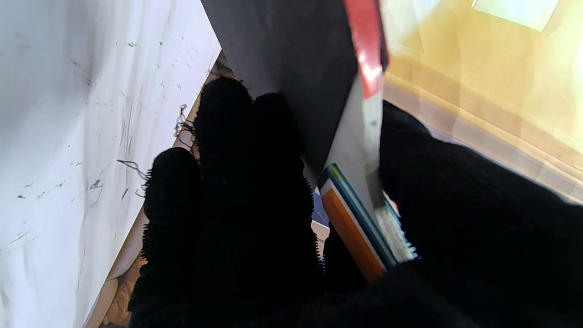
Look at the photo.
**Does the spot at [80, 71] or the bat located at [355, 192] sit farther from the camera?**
That would be the spot at [80, 71].

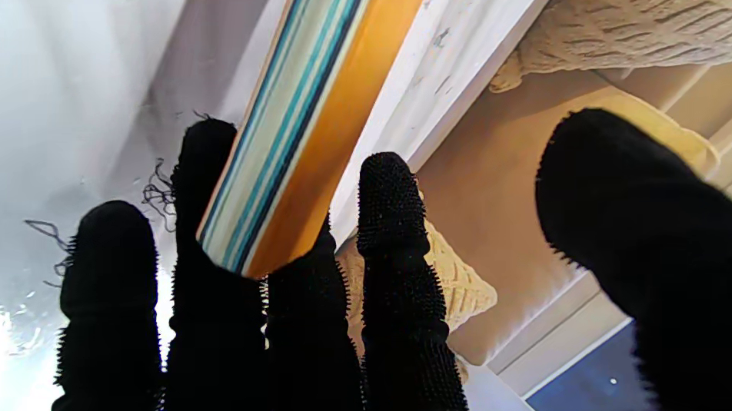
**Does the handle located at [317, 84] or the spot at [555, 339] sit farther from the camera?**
That would be the spot at [555, 339].

